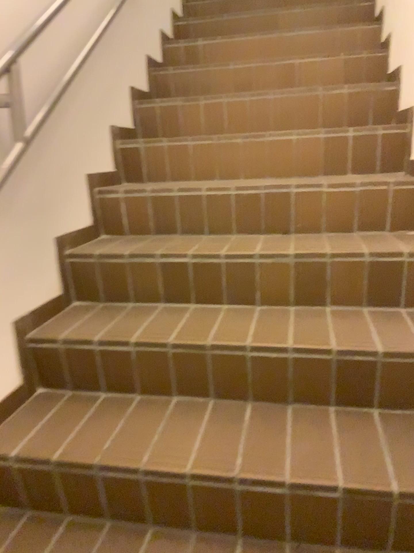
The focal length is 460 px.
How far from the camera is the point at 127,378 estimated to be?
4.24 ft

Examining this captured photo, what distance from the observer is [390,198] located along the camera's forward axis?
157cm

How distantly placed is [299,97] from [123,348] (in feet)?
4.96

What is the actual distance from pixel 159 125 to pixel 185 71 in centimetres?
54

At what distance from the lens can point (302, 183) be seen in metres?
1.62

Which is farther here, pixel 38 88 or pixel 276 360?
pixel 38 88

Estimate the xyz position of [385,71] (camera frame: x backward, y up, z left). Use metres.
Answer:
(-2.08, 0.89, -0.81)

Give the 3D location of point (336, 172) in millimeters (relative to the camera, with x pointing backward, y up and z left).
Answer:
(-1796, 378, -505)

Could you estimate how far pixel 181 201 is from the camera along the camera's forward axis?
5.58 feet

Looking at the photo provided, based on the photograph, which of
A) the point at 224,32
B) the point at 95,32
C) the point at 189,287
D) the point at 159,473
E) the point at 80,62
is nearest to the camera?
the point at 159,473

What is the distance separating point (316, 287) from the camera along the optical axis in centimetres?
141

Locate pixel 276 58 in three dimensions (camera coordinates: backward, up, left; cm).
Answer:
(-250, 114, -38)

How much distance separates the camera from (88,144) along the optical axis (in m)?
1.79

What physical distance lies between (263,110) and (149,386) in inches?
56.0

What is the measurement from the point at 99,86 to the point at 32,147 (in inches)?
24.6

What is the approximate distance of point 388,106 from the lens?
200 cm

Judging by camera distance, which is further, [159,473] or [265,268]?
[265,268]

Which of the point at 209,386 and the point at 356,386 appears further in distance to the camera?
the point at 209,386

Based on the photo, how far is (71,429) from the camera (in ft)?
3.85

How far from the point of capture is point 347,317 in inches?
53.4

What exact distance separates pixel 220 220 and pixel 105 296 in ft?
1.61

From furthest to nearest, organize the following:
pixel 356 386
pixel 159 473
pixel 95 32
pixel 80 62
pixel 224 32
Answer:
pixel 224 32, pixel 95 32, pixel 80 62, pixel 356 386, pixel 159 473

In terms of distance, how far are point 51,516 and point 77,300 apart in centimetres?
67
